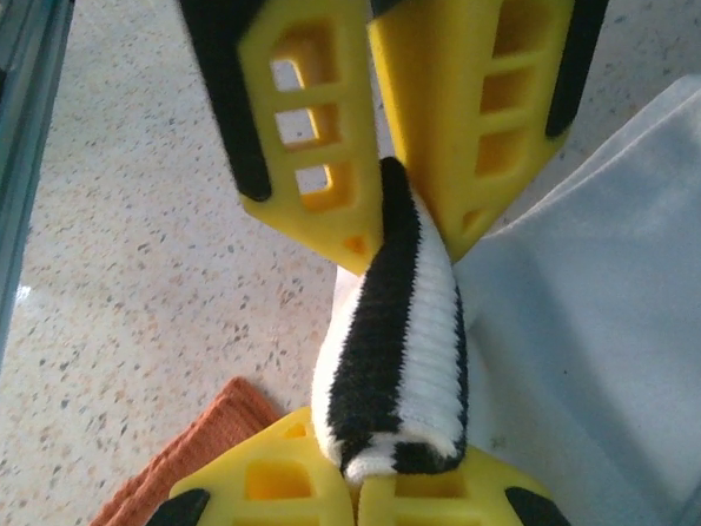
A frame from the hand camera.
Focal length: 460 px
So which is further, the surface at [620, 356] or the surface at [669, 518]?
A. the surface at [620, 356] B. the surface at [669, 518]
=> A.
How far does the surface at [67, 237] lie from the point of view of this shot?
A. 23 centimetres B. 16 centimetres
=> A.
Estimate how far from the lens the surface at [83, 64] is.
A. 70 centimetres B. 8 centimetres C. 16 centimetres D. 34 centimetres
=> D.
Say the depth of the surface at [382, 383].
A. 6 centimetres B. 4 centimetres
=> A.
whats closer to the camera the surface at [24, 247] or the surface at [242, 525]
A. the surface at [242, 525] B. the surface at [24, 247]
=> A.
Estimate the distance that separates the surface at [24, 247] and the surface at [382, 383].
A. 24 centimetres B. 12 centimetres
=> A.
